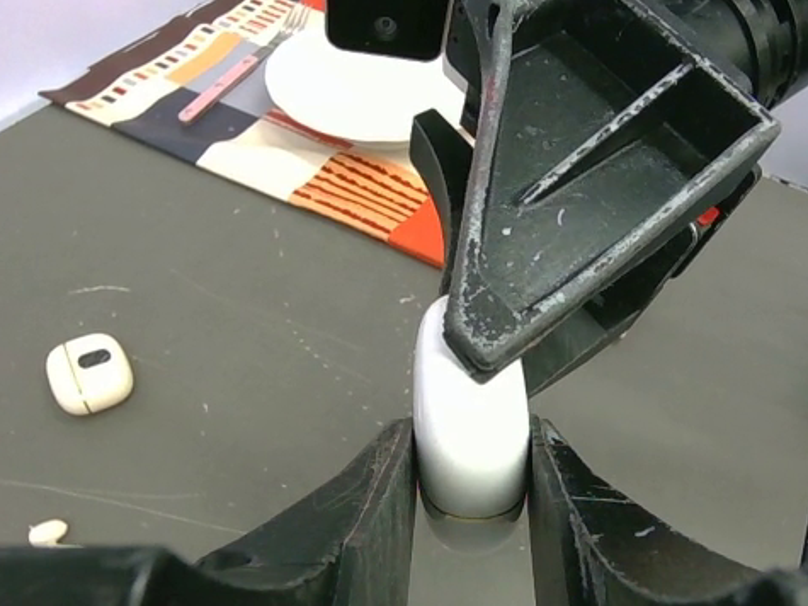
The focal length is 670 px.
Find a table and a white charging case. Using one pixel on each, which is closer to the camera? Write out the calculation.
Table: pixel (220, 334), depth ~ 46.1 cm
White charging case: pixel (466, 428), depth ~ 12.3 cm
Depths: 12.3 < 46.1
Closer to the camera: white charging case
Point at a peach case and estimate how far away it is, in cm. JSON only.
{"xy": [89, 373], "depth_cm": 40.3}
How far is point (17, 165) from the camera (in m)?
0.542
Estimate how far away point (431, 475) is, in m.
0.126
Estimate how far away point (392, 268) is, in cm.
51.6
